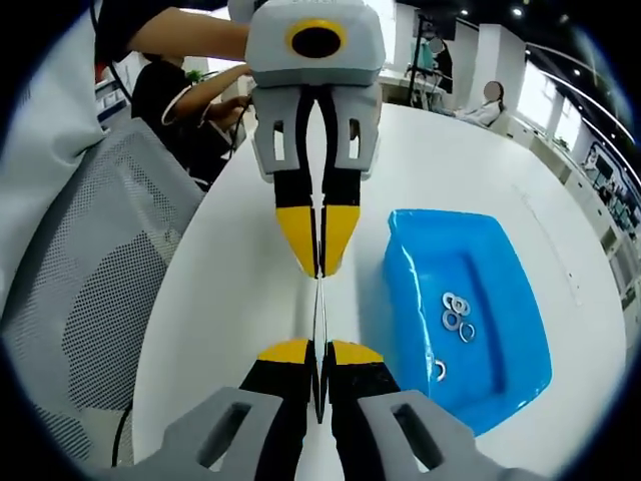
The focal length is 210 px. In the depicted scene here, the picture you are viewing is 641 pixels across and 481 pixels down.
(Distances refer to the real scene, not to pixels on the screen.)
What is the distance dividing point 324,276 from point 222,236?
5.33 inches

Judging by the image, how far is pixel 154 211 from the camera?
8.08 inches

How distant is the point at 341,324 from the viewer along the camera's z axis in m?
0.155

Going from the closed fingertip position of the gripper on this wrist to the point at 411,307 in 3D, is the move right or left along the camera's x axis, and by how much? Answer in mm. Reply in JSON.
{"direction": "right", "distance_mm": 54}

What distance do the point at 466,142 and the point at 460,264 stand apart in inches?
17.73

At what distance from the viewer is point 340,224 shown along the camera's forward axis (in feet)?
0.410

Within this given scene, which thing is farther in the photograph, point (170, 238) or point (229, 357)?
point (170, 238)

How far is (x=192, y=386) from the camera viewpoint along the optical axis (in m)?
0.114

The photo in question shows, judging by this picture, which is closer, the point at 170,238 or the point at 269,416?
the point at 269,416

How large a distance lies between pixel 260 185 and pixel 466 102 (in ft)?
14.731

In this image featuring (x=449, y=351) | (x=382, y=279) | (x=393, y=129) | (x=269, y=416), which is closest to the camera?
(x=269, y=416)

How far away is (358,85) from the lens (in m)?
0.104

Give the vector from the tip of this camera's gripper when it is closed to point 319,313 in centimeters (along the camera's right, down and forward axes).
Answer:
(-0.7, -0.8, 3.5)

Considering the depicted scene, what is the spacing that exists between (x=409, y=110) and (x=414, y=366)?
0.734m

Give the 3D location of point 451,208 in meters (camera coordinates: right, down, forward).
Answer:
(0.171, -0.048, 0.245)

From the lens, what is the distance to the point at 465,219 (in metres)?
0.159

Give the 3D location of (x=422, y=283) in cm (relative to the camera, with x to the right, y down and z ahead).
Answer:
(8.8, 3.4, 17.3)

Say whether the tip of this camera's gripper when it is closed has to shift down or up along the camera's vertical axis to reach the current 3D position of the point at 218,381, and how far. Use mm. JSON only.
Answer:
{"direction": "down", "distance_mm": 41}

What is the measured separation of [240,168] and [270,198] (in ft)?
0.344

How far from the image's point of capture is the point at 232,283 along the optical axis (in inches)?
6.96

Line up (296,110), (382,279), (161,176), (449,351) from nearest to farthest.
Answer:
(296,110) → (449,351) → (382,279) → (161,176)

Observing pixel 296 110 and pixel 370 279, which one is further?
pixel 370 279

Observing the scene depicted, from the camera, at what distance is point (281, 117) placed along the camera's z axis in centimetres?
11.0

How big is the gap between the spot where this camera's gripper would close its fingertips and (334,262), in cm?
5.2

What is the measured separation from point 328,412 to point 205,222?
9.12 inches

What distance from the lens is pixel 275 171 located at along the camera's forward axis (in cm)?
11.7

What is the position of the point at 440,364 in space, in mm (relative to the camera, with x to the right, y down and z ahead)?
(90, 92, 127)
